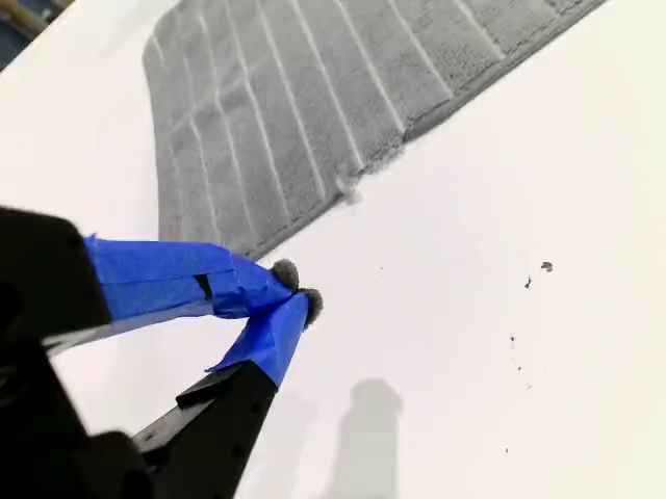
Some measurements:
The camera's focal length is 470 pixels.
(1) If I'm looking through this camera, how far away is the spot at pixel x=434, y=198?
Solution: 7.7 in.
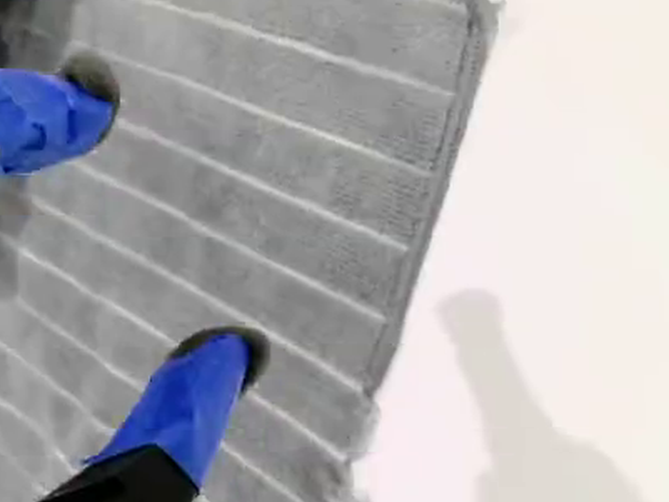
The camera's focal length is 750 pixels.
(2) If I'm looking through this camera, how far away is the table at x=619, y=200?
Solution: 8.3 in.
